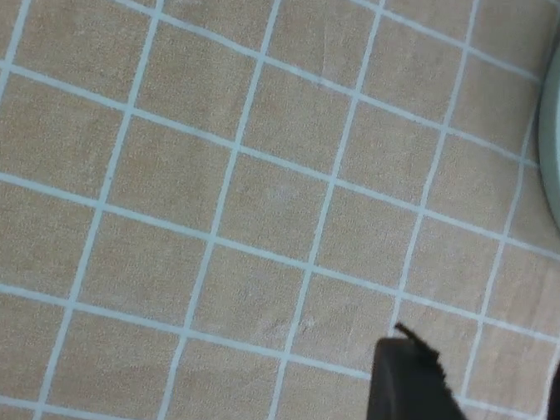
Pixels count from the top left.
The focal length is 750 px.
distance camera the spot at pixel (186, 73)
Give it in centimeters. 29.7 cm
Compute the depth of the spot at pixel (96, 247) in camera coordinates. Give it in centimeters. 28.2 cm
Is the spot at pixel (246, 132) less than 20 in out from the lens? Yes
